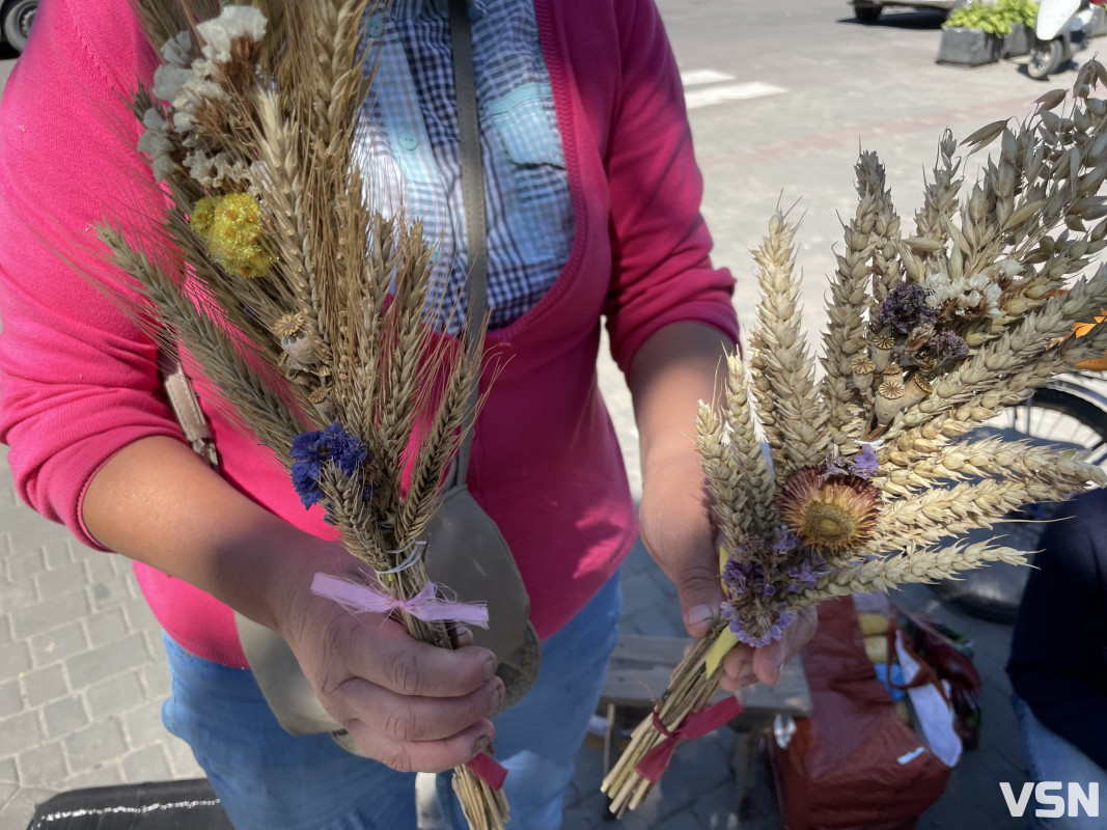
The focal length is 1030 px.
The camera sees the paving stone at (108,661) at a depth of 158.2 cm.
In camera coordinates, the pink ribbon bow at (391,602) has a depth of 58.1 cm.
In the comparison between point (216,140) and point (398,690), the closer to the camera is point (216,140).
The distance from the camera to point (1008,180) comes out to 52.8 cm.
A string stretched from the paving stone at (108,661) to the pink ribbon bow at (391,602) would measure 119.3 cm.
Point (344,446) has a depth from the camera of 51.1 cm.
